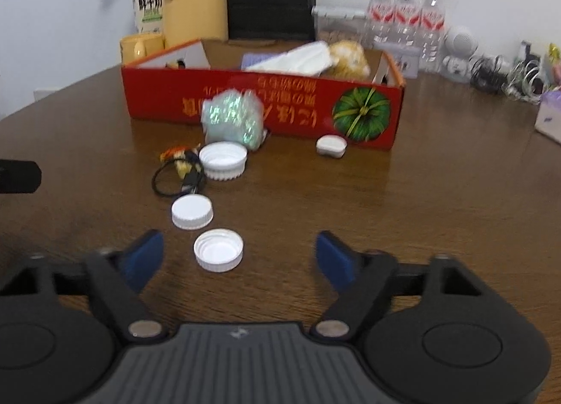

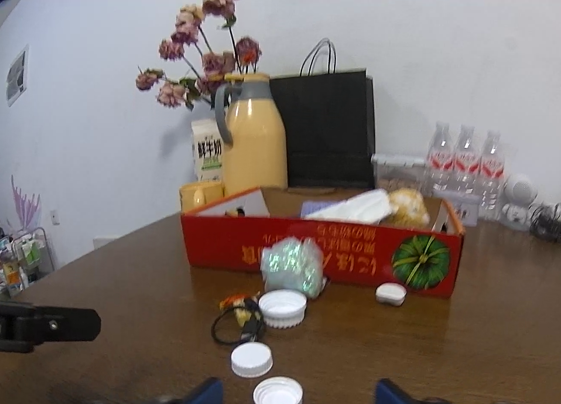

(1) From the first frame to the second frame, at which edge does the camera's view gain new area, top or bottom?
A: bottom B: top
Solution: B
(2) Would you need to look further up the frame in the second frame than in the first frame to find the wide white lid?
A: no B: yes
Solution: A
